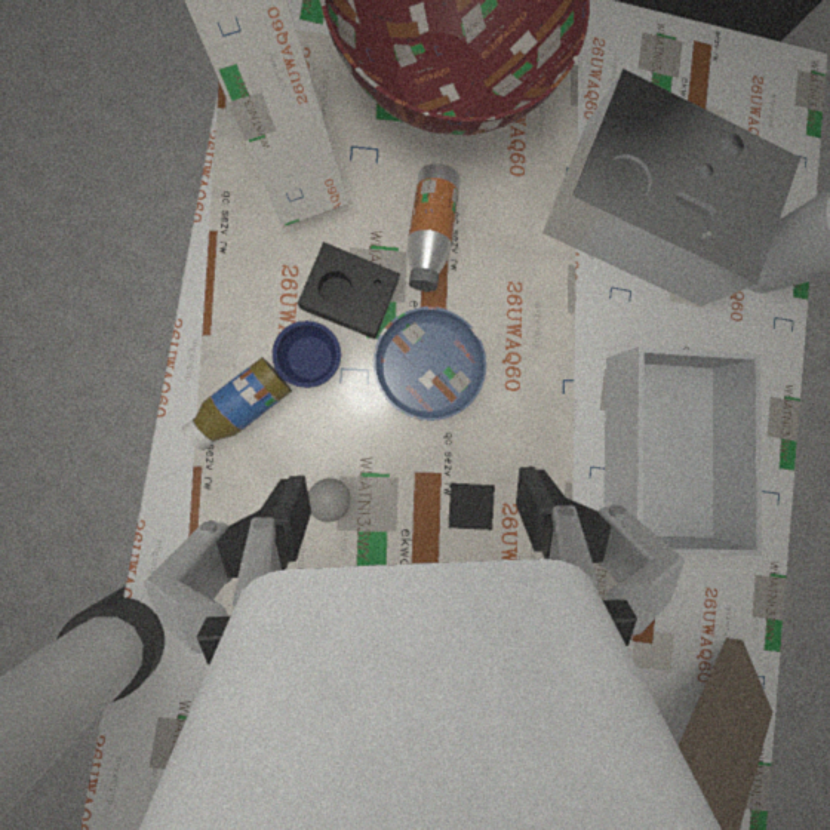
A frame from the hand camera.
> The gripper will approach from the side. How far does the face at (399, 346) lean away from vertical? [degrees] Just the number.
89
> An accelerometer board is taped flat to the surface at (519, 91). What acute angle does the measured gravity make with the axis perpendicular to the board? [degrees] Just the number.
44
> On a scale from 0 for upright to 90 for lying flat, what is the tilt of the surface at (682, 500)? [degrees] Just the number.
90
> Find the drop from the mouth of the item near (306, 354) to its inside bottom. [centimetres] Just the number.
2
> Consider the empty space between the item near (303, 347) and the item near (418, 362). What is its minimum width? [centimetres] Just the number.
3
